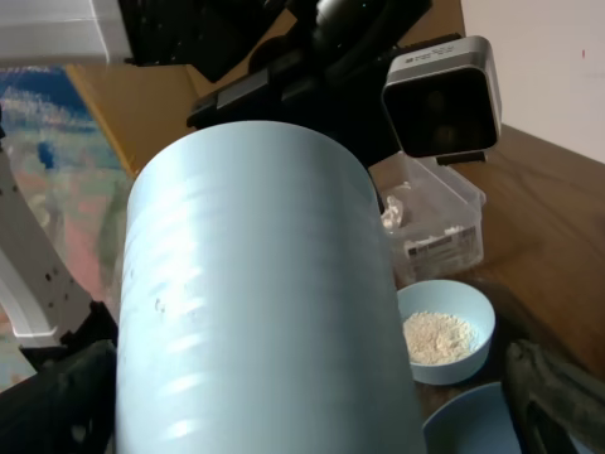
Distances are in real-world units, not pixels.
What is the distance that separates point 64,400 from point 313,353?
0.152 ft

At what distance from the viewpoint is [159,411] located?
7.1 cm

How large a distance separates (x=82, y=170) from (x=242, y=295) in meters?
1.043

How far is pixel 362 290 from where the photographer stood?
8.5 cm

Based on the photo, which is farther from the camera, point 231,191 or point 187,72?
point 187,72

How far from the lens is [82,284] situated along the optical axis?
3.574 feet

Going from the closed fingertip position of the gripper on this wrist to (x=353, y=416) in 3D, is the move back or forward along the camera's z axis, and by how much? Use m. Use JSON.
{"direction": "back", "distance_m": 0.024}

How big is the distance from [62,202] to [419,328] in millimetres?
913

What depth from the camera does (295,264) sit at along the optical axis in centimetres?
8.0

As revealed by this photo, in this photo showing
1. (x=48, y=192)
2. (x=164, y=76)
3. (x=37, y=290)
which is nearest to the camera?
(x=37, y=290)

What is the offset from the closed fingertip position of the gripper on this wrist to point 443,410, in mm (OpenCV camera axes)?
(114, 114, 235)

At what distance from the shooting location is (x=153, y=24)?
8.81 inches

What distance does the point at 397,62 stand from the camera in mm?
175

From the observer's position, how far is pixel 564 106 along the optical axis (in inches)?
26.18

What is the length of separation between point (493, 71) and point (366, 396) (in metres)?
0.145

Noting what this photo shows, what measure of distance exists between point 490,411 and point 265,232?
1.101ft

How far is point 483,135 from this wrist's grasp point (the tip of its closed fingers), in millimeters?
127

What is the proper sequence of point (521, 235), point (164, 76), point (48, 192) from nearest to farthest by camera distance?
point (521, 235), point (164, 76), point (48, 192)

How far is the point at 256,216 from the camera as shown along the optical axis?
0.277ft

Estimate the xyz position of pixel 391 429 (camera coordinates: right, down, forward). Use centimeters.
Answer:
(1.6, 3.7, 7.4)

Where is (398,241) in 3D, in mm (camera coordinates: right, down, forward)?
(115, 17, 488)

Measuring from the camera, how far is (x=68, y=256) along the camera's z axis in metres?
1.051

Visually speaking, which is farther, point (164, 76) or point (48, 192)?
point (48, 192)

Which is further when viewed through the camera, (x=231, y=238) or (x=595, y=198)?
(x=595, y=198)

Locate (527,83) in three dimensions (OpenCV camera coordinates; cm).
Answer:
(40.8, -26.0, 73.5)

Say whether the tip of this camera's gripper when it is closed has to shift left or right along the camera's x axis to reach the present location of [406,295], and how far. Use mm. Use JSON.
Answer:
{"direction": "right", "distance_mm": 120}

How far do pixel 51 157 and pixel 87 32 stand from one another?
2.786ft
